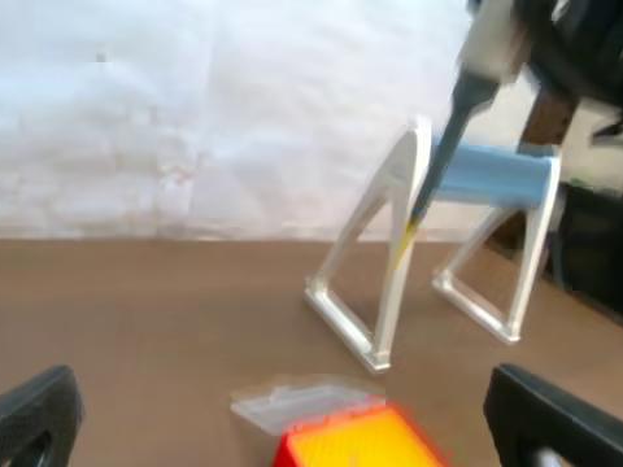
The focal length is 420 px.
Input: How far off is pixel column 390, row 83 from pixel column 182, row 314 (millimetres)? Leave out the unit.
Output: 548
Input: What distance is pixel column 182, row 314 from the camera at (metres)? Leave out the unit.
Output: 0.484
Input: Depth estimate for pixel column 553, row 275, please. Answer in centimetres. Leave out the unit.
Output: 102.7
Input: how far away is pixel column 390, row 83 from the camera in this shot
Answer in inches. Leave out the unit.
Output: 30.3
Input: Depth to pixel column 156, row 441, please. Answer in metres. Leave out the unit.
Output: 0.329
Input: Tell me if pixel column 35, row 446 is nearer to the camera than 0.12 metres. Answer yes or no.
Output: yes
